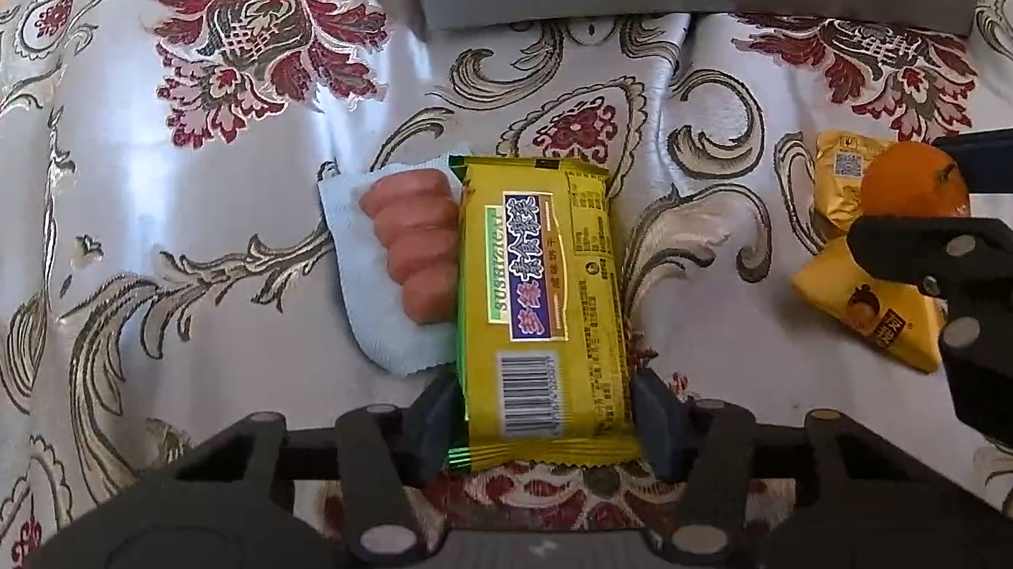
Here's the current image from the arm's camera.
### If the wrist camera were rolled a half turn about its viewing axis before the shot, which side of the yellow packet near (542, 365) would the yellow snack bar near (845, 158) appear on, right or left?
Left.

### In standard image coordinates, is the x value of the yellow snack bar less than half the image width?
No.

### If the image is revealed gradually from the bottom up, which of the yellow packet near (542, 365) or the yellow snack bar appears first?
The yellow packet.

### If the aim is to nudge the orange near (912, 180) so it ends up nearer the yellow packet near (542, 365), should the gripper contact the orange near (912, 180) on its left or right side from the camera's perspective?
Right.

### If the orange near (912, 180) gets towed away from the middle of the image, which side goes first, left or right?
Right.

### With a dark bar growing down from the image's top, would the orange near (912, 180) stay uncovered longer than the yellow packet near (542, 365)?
No.

